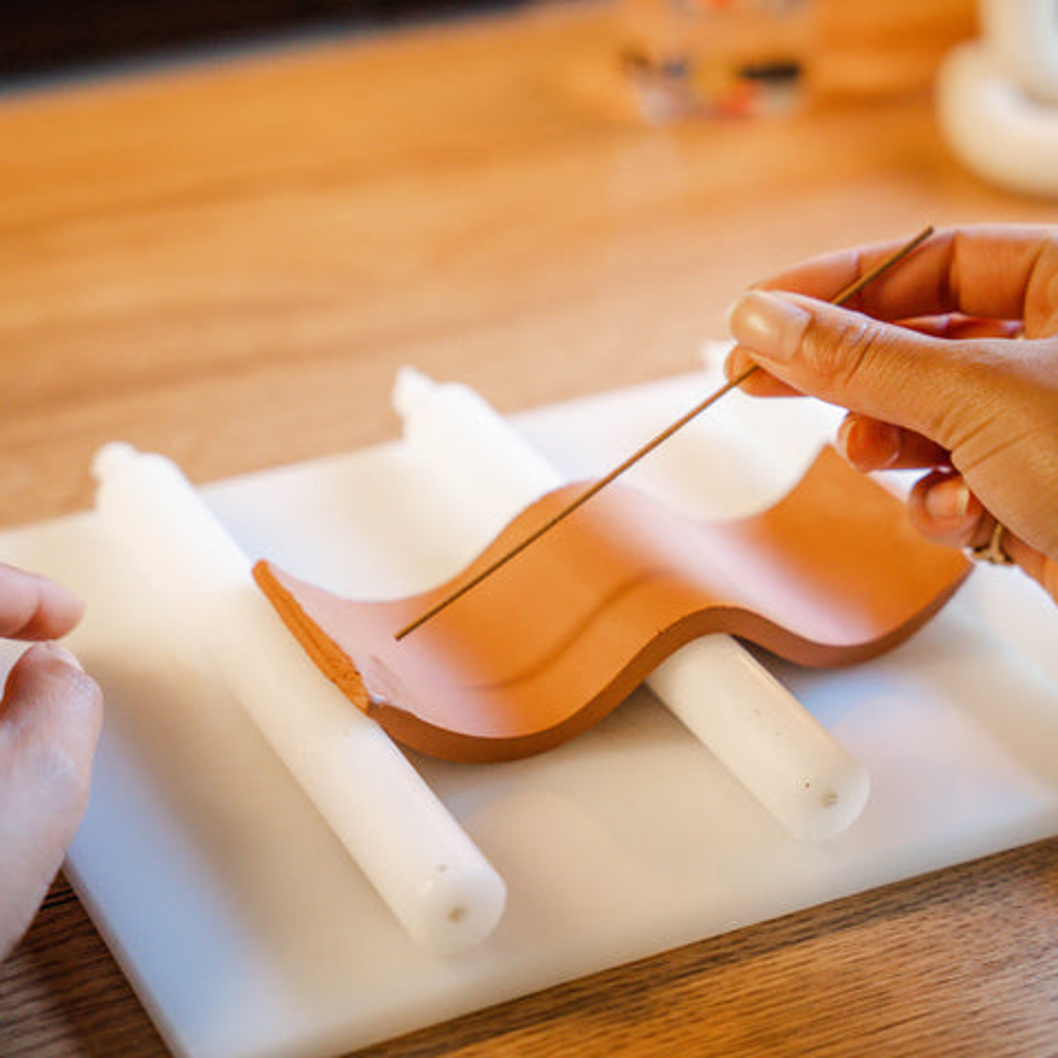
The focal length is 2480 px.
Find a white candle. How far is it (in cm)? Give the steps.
Pixel: (300, 708)
Edges: (102, 452), (481, 937)
Apparent size = √((481 − 102)² + (937 − 452)²) = 616 px
Actual size ≈ 13.3 cm
Depth = focal length × actual size ÷ apparent size = 2480 × 13.3 ÷ 616 = 53.5 cm
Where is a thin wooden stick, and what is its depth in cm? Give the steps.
Pixel: (646, 448)
Edges: (395, 638), (929, 232)
Apparent size = √((929 − 395)² + (638 − 232)²) = 671 px
Actual size ≈ 15.3 cm
Depth = focal length × actual size ÷ apparent size = 2480 × 15.3 ÷ 671 = 56.5 cm
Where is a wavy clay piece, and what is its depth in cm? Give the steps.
Pixel: (624, 607)
Edges: (327, 673), (955, 554)
Apparent size = √((955 − 327)² + (673 − 554)²) = 639 px
Actual size ≈ 14.7 cm
Depth = focal length × actual size ÷ apparent size = 2480 × 14.7 ÷ 639 = 57.1 cm
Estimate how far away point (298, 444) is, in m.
0.71
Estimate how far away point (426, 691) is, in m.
0.55
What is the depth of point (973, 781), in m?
0.55
